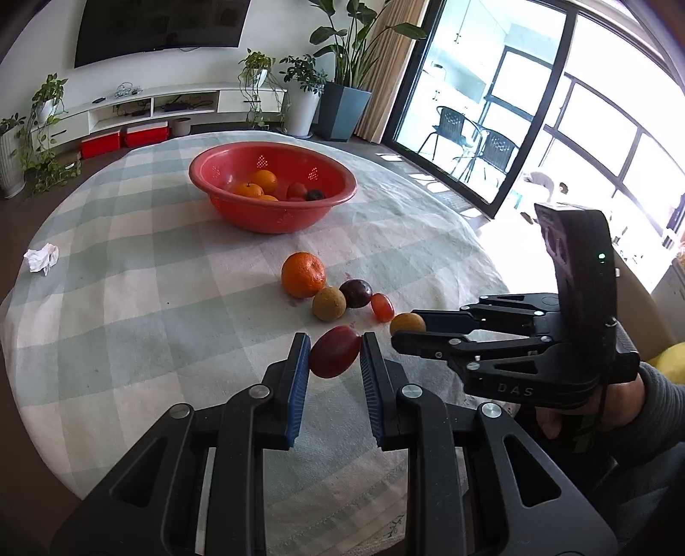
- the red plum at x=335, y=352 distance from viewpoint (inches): 4.6
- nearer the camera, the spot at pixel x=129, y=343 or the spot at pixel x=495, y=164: spot at pixel x=129, y=343
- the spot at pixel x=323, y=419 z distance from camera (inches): 6.2
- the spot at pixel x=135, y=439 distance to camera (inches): 4.1
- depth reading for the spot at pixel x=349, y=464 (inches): 5.4
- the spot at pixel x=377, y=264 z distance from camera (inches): 11.6
